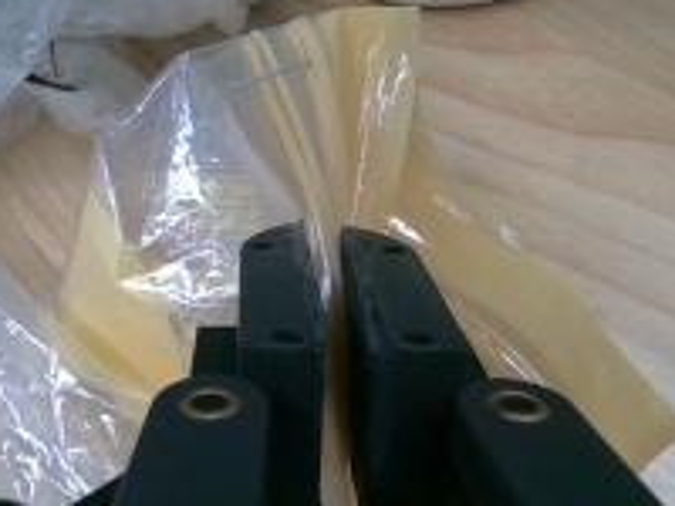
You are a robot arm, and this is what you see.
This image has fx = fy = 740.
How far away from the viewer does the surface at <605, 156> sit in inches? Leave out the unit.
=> 6.4
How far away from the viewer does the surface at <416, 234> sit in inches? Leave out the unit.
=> 5.2
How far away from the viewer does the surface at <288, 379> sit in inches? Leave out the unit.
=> 3.1
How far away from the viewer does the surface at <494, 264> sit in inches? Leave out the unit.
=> 5.2
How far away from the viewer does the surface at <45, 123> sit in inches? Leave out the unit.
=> 6.7
